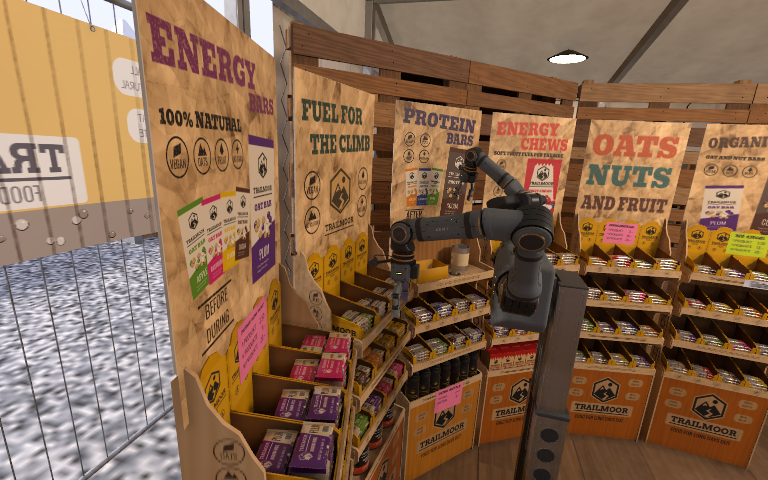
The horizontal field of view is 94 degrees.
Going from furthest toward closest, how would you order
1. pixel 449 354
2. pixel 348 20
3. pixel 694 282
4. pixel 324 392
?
pixel 348 20 → pixel 694 282 → pixel 449 354 → pixel 324 392

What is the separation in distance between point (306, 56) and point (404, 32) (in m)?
2.951

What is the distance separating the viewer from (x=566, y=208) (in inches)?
128.29

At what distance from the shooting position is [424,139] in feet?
5.939

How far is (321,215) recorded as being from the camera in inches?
50.95

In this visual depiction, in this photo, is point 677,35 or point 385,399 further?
point 677,35

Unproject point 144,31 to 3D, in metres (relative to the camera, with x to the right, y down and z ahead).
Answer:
(-0.290, -0.253, 0.438)

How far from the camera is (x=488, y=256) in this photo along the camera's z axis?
2115mm

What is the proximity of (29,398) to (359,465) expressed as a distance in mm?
2731

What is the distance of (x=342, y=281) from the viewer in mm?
1479

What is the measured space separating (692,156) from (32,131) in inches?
163.51

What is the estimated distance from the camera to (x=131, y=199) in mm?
1822

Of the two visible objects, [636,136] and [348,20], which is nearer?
[636,136]

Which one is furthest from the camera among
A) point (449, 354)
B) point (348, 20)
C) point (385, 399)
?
point (348, 20)

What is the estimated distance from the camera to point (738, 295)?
7.292ft

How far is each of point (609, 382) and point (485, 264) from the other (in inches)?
47.05

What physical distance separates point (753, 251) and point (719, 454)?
1273 millimetres

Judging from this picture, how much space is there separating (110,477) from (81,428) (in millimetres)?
558

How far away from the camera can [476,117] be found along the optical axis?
6.427ft

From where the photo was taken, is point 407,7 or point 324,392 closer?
point 324,392

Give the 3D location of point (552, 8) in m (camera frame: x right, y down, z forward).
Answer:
(1.695, -2.329, 3.636)

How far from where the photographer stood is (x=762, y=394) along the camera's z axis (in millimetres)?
2094

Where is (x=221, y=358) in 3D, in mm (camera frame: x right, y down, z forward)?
(-309, 225, 687)
